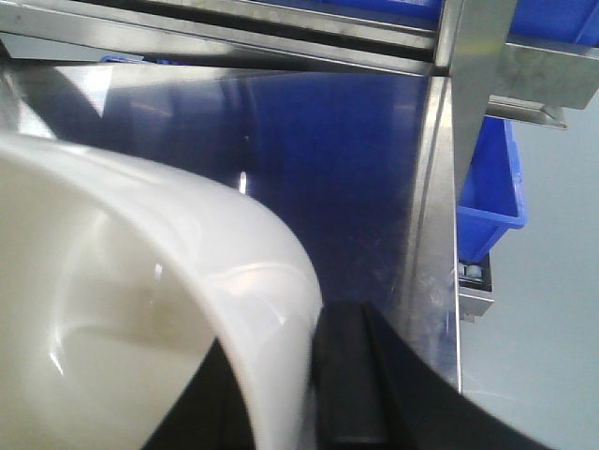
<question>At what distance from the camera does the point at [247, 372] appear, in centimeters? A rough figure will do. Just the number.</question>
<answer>8</answer>
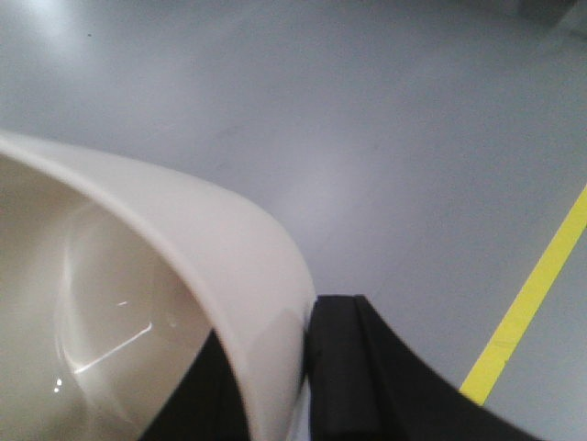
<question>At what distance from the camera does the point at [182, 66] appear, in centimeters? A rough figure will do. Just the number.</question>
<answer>173</answer>
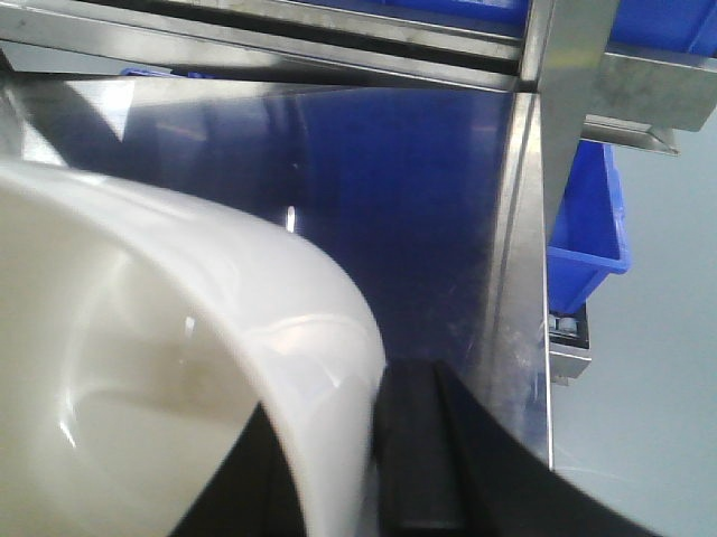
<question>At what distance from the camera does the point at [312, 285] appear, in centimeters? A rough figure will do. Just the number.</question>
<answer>11</answer>
